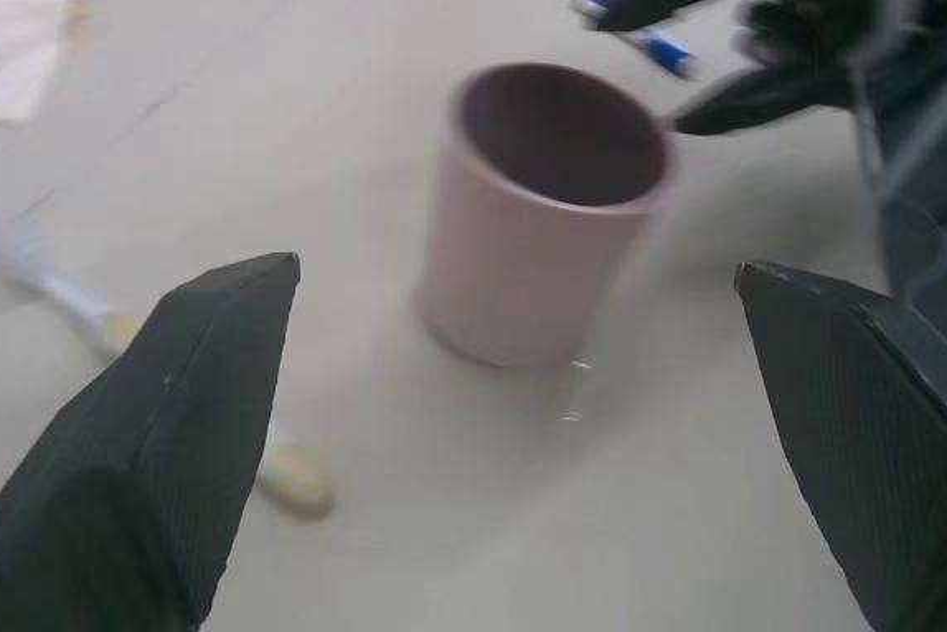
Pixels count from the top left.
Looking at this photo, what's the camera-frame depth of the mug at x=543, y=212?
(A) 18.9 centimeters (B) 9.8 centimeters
A
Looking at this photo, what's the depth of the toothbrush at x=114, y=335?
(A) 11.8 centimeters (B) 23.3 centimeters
B
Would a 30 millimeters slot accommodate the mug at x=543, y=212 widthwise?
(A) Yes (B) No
B
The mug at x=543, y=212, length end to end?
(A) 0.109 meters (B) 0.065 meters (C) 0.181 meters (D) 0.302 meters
A
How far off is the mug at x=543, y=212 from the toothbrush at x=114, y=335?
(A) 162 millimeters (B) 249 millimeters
A
